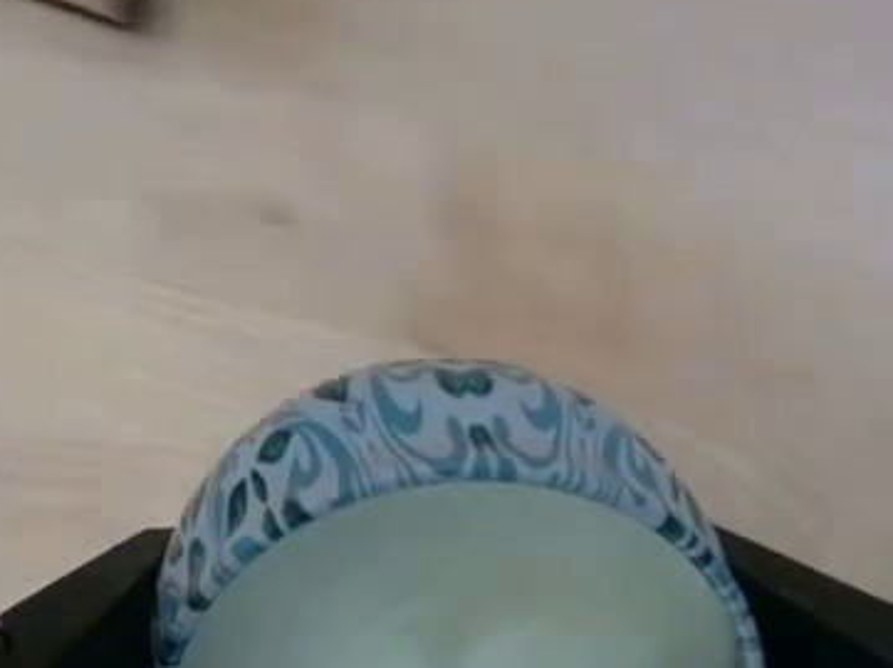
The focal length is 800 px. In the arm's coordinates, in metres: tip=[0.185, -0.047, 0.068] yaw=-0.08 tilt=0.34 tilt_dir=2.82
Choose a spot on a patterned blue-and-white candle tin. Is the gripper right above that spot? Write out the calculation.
Patterned blue-and-white candle tin: at (456, 632)
Spot straight below the gripper: (420, 550)
Gap right in the image ≈ 0.010 m
Gap up in the image ≈ 0.007 m (as if seen from straight overhead; perspective puts the point's pixel below the landing spot)
Image right, in the arm's axes = (cos(yaw), sin(yaw)) = (cos(-0.08), sin(-0.08)) = (0.997, -0.080)
Image up, in the arm's axes = (-sin(yaw), cos(yaw)) = (0.080, 0.997)
Move = gap right × image right + gap up × image up = 0.010 × (0.997, -0.080) + 0.007 × (0.080, 0.997) = (0.011, 0.006) m
Target = tip + move = (0.185, -0.047) + (0.011, 0.006) = (0.196, -0.041) m
Length of the move = √(0.011² + 0.006²) = 0.013 m
Lined up (within 0.02 m)? 0.013 < 0.02, so yes
